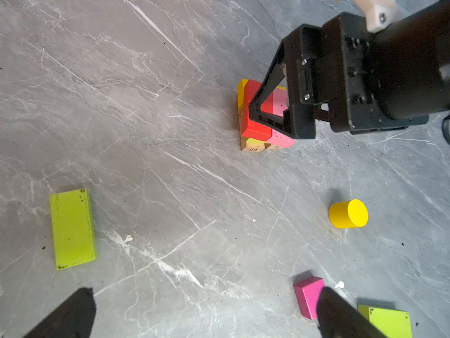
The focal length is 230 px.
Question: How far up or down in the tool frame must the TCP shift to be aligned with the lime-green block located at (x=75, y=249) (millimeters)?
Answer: 59 millimeters down

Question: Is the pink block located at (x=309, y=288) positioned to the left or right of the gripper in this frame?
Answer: right

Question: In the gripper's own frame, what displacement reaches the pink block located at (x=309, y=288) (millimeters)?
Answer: 112 millimeters to the right / 130 millimeters down / 105 millimeters forward

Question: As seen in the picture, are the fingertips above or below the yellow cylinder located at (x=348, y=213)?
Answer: below

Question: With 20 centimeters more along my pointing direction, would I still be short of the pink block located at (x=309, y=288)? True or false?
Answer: false

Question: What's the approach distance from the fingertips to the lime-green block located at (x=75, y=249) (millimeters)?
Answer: roughly 88 millimeters

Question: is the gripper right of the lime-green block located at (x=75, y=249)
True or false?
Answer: true

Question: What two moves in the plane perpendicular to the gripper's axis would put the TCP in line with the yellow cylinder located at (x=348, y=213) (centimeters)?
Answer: 16.8 centimeters to the right / 7.6 centimeters down

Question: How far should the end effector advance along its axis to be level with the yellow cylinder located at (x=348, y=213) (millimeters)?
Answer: roughly 155 millimeters

